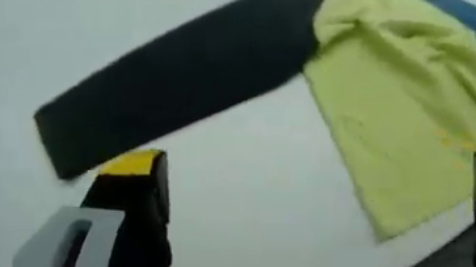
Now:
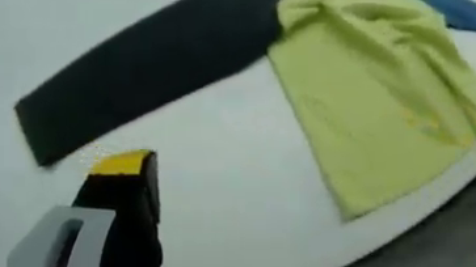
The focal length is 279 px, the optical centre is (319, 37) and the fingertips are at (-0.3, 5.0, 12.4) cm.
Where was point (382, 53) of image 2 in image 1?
[417, 70]
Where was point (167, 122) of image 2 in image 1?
[198, 137]
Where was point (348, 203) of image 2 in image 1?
[382, 224]
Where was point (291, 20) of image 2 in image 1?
[328, 36]
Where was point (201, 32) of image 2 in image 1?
[233, 45]
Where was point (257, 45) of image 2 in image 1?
[293, 61]
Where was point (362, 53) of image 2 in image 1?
[397, 70]
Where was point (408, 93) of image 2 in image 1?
[442, 111]
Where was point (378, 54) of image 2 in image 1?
[413, 71]
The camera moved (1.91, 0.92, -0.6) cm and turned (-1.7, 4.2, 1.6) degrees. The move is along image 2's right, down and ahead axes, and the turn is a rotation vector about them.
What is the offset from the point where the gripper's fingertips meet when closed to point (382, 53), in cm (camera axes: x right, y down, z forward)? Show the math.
In image 1: (417, 70)
Lens distortion: too large to triangulate
Depth by eye ≈ 32.9 cm
Right of the camera = (x − centre x) × depth ÷ focal length = (382 − 319) × 32.9 ÷ 279 = 7.4 cm
Down from the camera = (y − centre y) × depth ÷ focal length = (53 − 37) × 32.9 ÷ 279 = 1.9 cm
From the fingertips = (right, down, depth) − fingertips = (7.4, 1.9, 32.9) − (-0.3, 5.0, 12.4) = (7.7, -3.1, 20.5) cm
Between the fingers? no
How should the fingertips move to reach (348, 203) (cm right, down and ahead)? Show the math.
In image 1: (382, 224)
Lens distortion: too large to triangulate
Depth by eye ≈ 20.5 cm
Right of the camera ≈ 2.4 cm
Down from the camera ≈ 14.1 cm
From the fingertips = (right, down, depth) − fingertips = (2.4, 14.1, 20.5) − (-0.3, 5.0, 12.4) = (2.7, 9.1, 8.1) cm
Between the fingers? no
